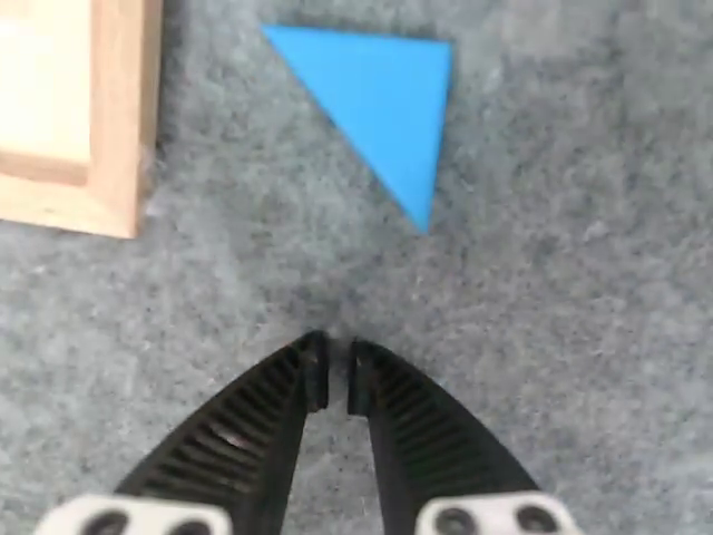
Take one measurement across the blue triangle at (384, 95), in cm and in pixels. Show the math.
Physical size ≈ 2.4 cm
Edge pixels: (341, 130), (449, 43)
Size in pixels = √((449 - 341)² + (130 - 43)²) = 139 px
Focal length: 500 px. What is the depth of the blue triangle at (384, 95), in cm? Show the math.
Depth = focal length · physical size / size in pixels = 500 · 2.4 / 139 = 8.6 cm
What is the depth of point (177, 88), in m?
0.099
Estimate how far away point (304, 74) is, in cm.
9.1
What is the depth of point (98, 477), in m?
0.128
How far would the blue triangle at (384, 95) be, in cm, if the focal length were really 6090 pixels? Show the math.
Depth = focal length · physical size / size in pixels = 6090 · 2.4 / 139 = 105.2 cm
